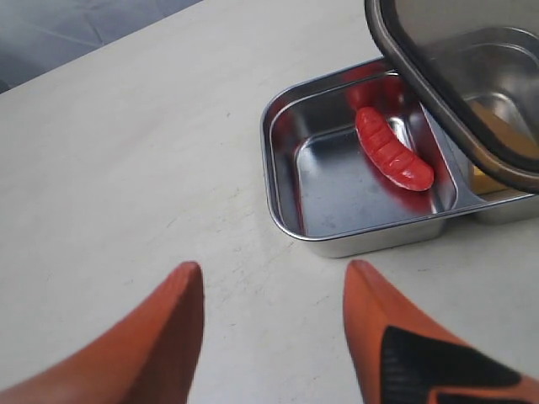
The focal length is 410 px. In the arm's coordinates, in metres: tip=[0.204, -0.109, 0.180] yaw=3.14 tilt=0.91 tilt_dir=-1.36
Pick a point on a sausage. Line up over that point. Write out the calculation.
Sausage: pixel (393, 150)
Going straight down, the gripper lands at: (347, 370)
Gap right in the picture ≈ 0.055 m
Gap up in the picture ≈ 0.158 m
Picture right, in the arm's axes = (cos(yaw), sin(yaw)) = (cos(3.14), sin(3.14)) = (-1.000, 0.002)
Picture up, in the arm's axes = (-sin(yaw), cos(yaw)) = (-0.002, -1.000)
Move = gap right × picture right + gap up × picture up = 0.055 × (-1.000, 0.002) + 0.158 × (-0.002, -1.000) = (-0.055, -0.158) m
Goal = tip + move = (0.204, -0.109) + (-0.055, -0.158) = (0.149, -0.267) m
Length of the move = √((-0.055)² + (-0.158)²) = 0.167 m
Lined up already (within 0.02 m)? 0.167 ≥ 0.02, so no
